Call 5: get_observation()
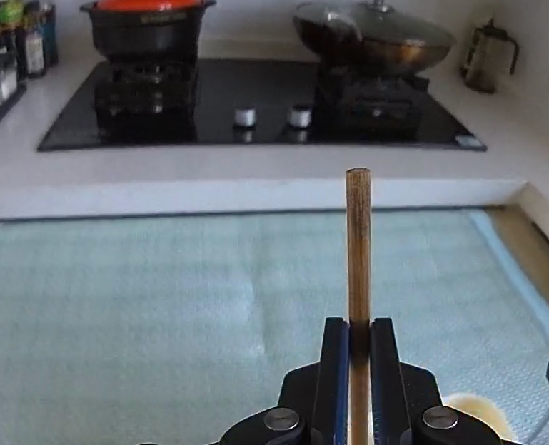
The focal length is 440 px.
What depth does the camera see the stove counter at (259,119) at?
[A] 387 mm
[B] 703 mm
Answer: B
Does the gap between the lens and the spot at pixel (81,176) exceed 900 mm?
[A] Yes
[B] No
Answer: B
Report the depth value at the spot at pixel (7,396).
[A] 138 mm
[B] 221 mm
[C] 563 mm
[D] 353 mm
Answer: D
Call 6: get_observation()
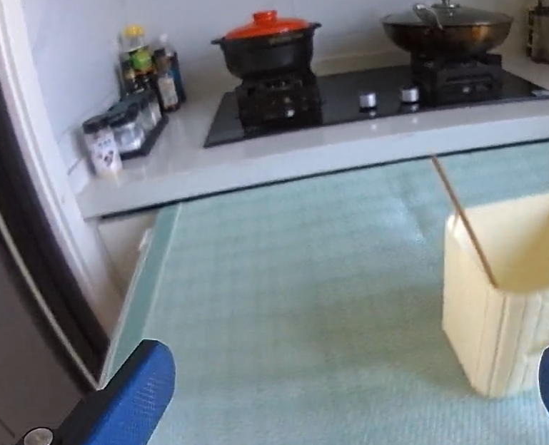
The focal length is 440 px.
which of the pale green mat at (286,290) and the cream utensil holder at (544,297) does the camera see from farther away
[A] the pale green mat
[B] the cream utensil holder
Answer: A
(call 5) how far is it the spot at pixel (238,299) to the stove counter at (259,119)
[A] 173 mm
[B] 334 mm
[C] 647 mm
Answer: B
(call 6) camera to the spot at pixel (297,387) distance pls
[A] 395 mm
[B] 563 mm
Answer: A
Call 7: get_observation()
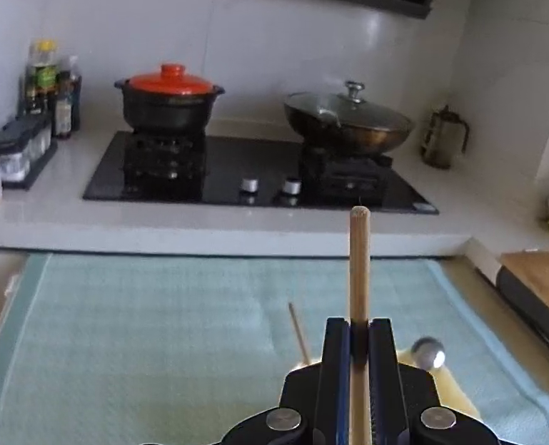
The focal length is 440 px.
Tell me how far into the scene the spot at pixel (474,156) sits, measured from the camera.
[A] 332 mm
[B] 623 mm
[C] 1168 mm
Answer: C
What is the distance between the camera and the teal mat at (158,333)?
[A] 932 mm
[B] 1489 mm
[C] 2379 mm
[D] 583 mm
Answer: D
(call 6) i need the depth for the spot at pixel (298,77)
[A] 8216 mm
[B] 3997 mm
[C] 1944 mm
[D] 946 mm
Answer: D
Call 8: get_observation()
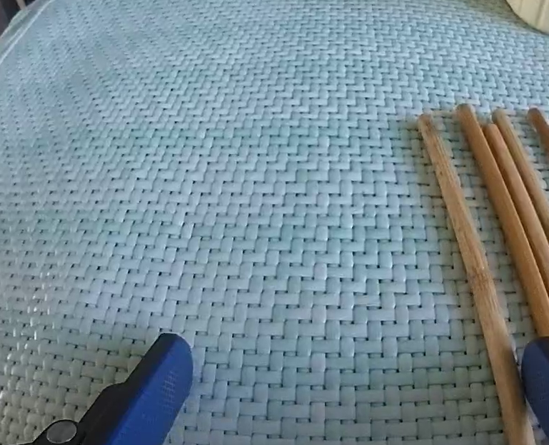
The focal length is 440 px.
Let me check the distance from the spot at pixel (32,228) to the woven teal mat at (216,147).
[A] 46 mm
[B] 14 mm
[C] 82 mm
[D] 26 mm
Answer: C
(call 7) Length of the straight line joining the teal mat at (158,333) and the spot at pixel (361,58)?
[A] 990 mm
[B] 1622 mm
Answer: A
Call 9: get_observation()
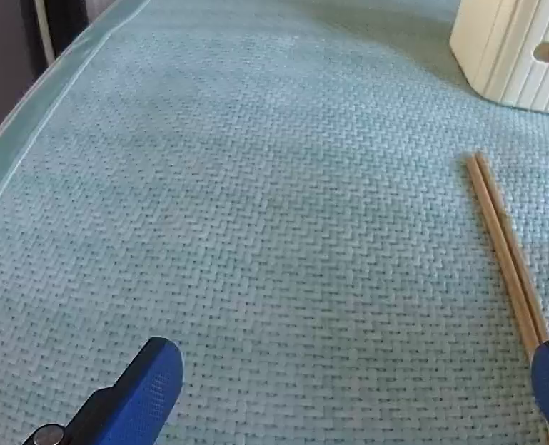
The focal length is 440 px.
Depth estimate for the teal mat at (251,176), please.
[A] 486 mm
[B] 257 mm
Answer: B
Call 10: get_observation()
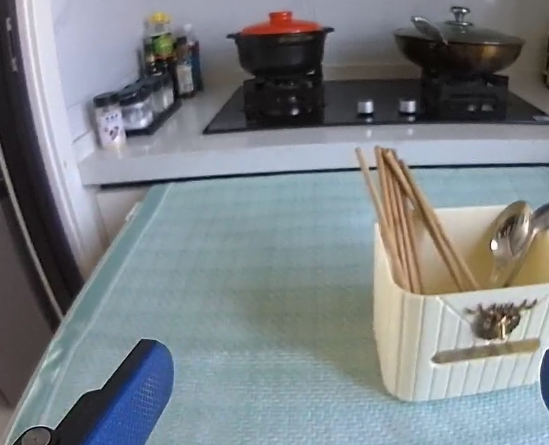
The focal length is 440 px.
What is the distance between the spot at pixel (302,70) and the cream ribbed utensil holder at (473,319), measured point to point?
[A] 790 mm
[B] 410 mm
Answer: A
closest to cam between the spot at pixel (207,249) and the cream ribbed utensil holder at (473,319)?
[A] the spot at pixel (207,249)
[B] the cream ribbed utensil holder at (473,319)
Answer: B
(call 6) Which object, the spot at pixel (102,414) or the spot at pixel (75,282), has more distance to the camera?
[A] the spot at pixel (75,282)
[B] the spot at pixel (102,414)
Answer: A
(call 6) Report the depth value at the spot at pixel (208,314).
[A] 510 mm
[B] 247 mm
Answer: A
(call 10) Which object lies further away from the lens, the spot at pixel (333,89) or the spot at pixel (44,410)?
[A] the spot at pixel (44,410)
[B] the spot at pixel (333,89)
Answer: B
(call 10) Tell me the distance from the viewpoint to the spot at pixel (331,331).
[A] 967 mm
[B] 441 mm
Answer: B
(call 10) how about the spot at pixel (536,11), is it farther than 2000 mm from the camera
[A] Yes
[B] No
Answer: B
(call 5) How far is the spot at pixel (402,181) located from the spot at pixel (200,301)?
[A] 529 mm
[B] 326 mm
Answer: B
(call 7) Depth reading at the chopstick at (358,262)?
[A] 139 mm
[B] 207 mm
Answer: A
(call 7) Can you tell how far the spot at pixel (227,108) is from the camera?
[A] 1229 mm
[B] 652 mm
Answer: A
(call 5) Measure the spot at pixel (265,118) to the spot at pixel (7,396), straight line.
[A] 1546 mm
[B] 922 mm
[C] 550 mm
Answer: C
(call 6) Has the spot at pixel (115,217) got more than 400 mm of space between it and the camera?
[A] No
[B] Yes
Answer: B
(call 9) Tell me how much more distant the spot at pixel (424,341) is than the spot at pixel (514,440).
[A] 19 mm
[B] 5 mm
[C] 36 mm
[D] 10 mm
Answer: C
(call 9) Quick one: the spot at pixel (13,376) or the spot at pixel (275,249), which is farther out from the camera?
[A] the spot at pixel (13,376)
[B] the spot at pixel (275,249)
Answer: B
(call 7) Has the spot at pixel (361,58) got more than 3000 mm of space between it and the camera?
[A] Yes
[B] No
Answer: B
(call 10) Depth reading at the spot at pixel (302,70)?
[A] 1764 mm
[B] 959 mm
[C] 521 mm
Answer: B
